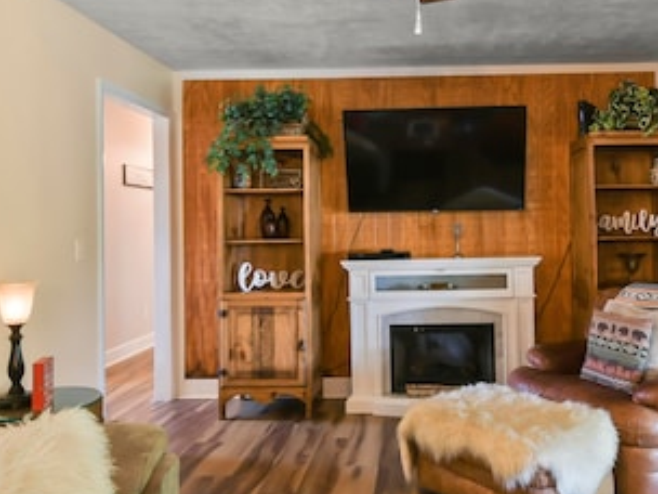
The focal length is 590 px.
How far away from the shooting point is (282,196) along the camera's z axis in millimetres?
4415

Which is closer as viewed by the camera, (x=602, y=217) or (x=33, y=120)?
(x=33, y=120)

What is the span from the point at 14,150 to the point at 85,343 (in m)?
1.14

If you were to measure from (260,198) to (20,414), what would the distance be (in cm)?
229

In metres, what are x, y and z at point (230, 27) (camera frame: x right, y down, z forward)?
(-0.53, -1.26, 3.48)

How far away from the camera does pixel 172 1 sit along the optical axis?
3.12 m

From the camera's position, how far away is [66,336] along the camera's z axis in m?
3.37

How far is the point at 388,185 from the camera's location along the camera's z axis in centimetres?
425

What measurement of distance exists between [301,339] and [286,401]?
633 millimetres

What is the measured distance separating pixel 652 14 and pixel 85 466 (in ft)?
10.9

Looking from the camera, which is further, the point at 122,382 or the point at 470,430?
the point at 122,382

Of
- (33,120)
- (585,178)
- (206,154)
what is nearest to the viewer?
(33,120)

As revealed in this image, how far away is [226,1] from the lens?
3.09m

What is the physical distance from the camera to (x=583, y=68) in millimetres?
4055

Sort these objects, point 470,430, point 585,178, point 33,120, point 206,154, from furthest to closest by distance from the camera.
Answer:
1. point 206,154
2. point 585,178
3. point 33,120
4. point 470,430

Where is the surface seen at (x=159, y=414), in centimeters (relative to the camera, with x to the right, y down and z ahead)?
(-110, 112, 432)

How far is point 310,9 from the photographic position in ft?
10.4

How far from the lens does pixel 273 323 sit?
13.4ft

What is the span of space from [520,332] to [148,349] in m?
3.98

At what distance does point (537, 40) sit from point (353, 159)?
150 centimetres

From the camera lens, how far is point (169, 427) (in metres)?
4.03

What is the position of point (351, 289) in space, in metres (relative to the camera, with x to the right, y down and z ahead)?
(0.18, 0.28, 4.10)

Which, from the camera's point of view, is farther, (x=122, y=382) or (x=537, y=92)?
(x=122, y=382)
